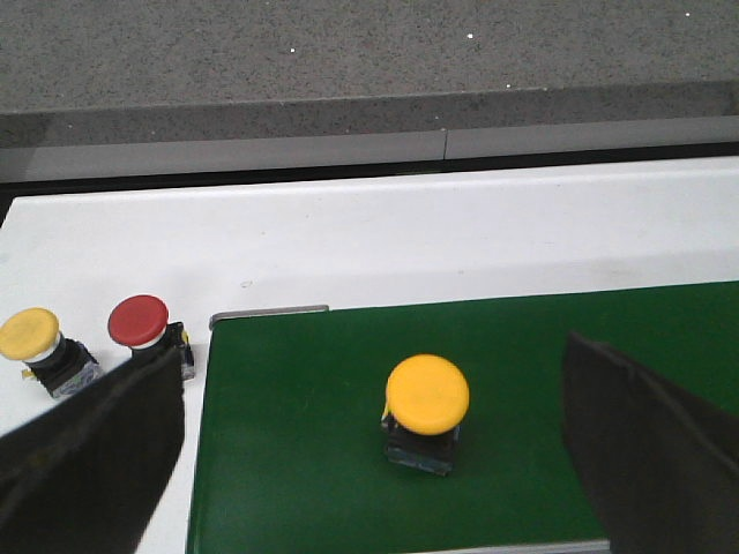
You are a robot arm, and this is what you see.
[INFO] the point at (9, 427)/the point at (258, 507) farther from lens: the point at (9, 427)
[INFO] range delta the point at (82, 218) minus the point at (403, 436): 0.22 m
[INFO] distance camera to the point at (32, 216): 0.52 m
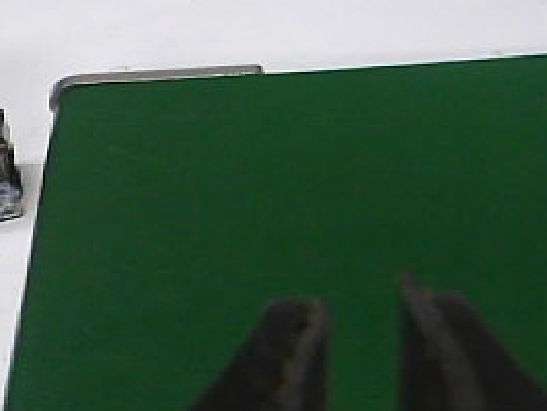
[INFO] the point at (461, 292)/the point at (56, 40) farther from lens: the point at (56, 40)
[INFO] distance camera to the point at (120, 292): 0.33 m
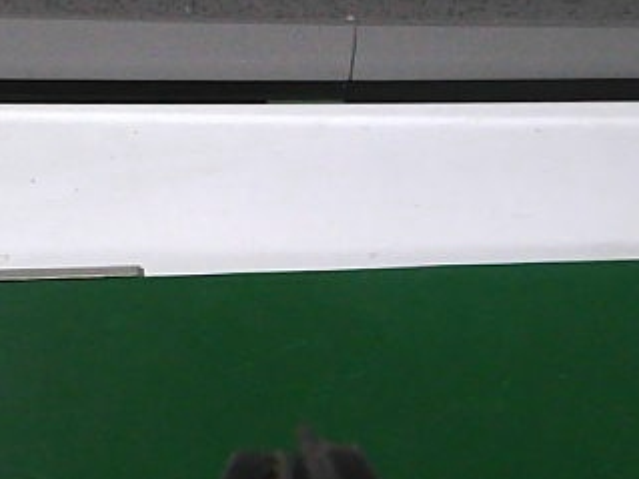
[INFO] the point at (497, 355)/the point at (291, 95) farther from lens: the point at (291, 95)
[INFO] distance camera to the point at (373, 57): 0.55 m
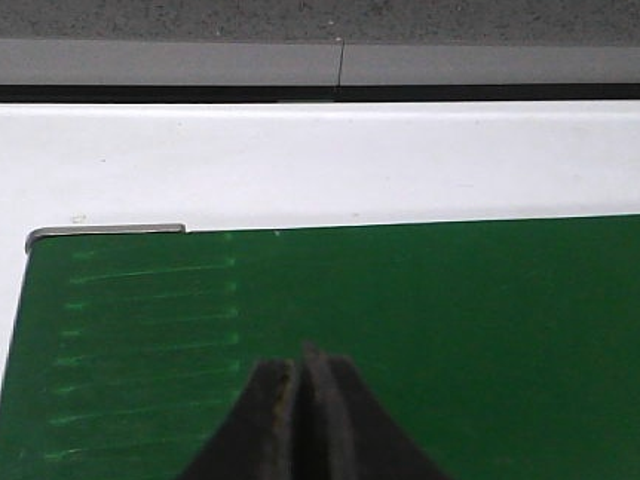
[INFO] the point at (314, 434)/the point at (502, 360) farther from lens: the point at (502, 360)
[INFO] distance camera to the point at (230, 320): 0.34 m
